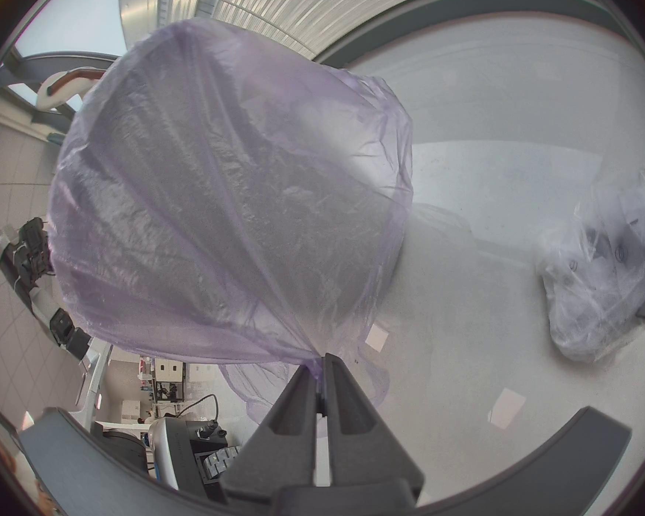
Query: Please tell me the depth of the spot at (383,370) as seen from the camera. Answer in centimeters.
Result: Approximately 18.6cm.
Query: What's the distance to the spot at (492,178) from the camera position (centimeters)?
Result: That's 13.6cm.
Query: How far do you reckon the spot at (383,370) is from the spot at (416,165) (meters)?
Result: Estimated: 0.238m.
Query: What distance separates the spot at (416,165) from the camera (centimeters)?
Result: It's 20.1cm away.
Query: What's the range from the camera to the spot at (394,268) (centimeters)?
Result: It's about 20.5cm away.
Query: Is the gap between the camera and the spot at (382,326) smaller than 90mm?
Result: no
